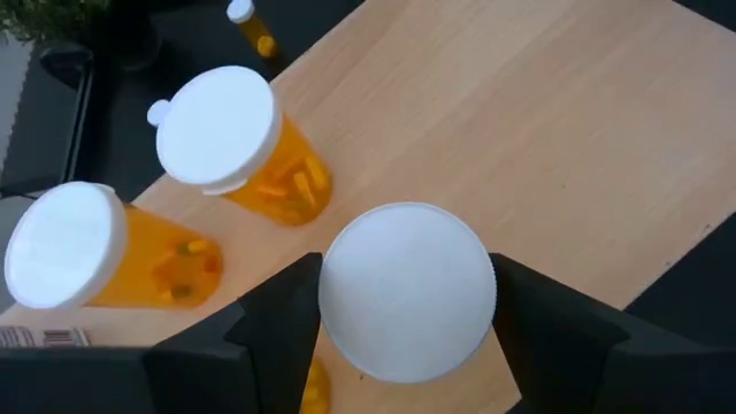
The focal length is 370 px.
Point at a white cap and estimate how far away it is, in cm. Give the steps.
Location: (407, 280)
Opposite edges: (358, 218), (456, 366)
Size in pixels = sqrt((456 - 358)**2 + (366 - 218)**2) = 178 px
Real size ~ 4.2 cm
Depth = focal length * real size / size in pixels = 370 * 4.2 / 178 = 8.7 cm
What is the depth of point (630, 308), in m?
0.131
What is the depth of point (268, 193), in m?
0.143
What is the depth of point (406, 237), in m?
0.092
